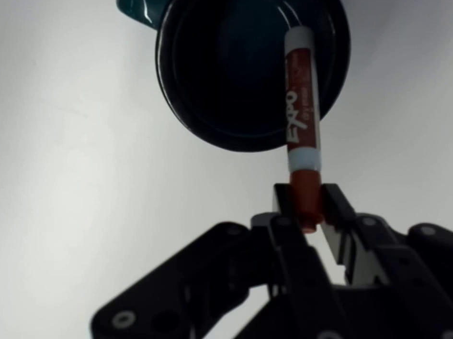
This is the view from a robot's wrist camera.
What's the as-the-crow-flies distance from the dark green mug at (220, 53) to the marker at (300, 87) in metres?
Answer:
0.08m.
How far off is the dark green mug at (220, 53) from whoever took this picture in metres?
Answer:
0.24m.
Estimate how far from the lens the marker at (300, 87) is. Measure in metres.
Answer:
0.19m.
